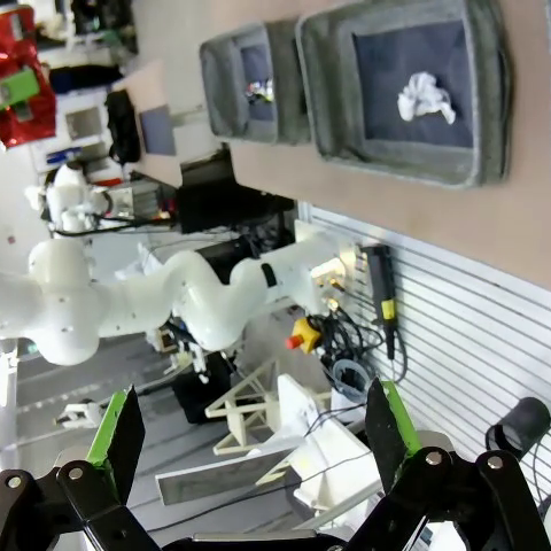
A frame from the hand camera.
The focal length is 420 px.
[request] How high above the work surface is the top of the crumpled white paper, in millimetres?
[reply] 40
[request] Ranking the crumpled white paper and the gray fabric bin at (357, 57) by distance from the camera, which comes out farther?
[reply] gray fabric bin
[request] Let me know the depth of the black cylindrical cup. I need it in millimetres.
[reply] 515
